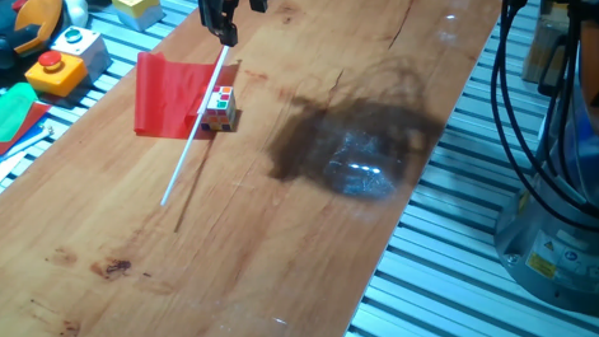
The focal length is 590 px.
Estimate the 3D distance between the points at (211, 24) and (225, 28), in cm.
2.7
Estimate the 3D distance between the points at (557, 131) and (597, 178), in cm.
7.6
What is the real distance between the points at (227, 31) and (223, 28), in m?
0.011
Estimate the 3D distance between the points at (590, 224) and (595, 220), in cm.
0.8
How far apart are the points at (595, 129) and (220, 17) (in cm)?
46.5
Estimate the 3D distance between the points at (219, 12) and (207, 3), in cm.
1.8
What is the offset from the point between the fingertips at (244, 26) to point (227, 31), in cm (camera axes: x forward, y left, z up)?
-5.3, 1.7, -1.8
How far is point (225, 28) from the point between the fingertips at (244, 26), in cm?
6.2
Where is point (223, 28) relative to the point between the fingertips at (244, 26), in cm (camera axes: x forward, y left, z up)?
-6.3, 2.1, -1.7
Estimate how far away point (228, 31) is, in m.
0.791
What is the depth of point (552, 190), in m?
0.691
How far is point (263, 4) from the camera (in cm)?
85.4
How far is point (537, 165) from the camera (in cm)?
72.2
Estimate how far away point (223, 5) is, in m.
0.771
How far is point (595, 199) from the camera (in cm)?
65.7
